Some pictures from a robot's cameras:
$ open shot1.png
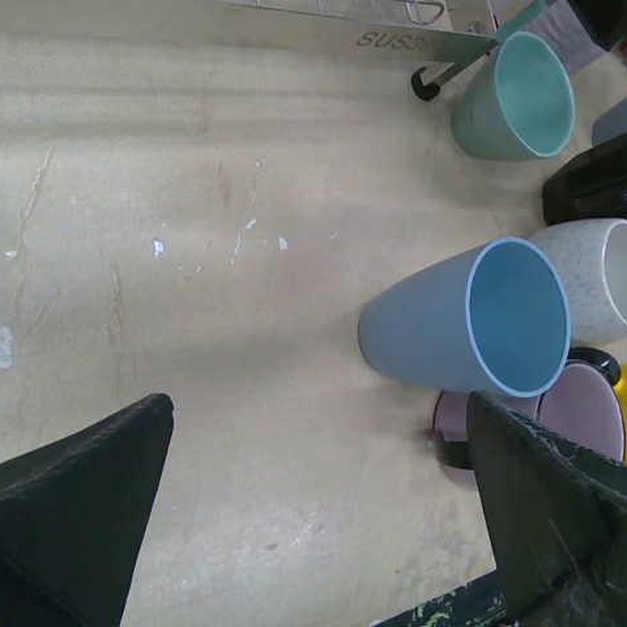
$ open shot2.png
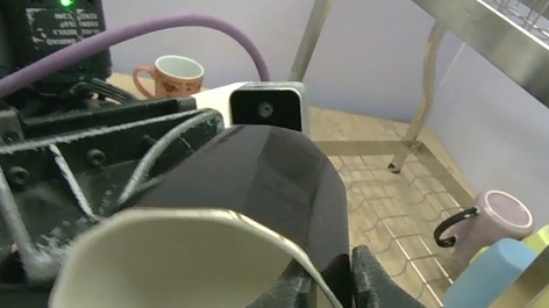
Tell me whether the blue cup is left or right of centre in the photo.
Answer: Right.
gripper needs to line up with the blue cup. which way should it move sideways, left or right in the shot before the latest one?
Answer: Right.
